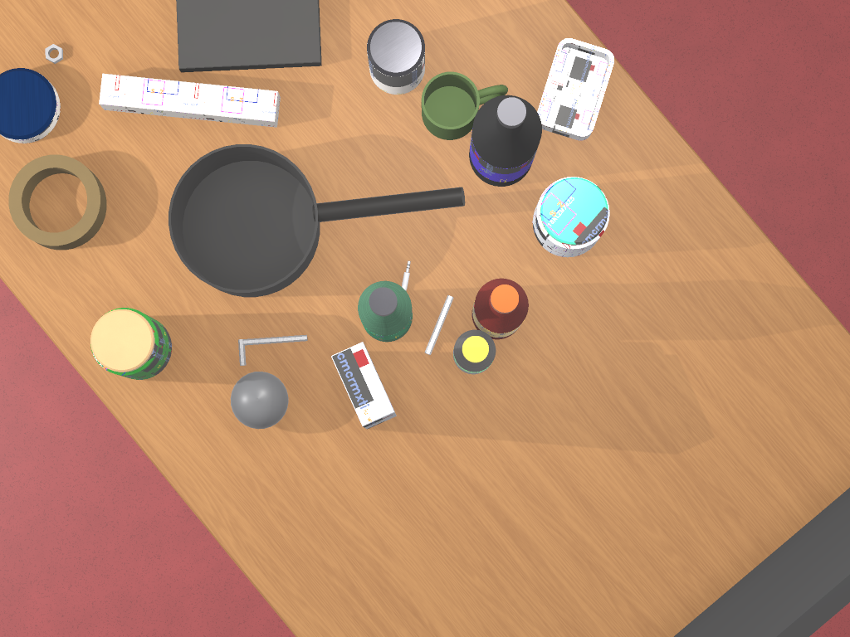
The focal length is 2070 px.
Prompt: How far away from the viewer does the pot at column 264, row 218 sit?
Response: about 2.43 meters

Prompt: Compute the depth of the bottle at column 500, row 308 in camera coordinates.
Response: about 2.20 meters

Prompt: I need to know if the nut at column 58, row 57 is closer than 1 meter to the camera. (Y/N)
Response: N

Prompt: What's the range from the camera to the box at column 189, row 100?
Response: about 2.41 meters

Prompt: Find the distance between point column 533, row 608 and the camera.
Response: about 2.41 meters

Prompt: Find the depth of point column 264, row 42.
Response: about 2.43 meters

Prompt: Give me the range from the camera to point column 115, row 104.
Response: about 2.40 meters

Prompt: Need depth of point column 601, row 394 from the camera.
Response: about 2.42 meters

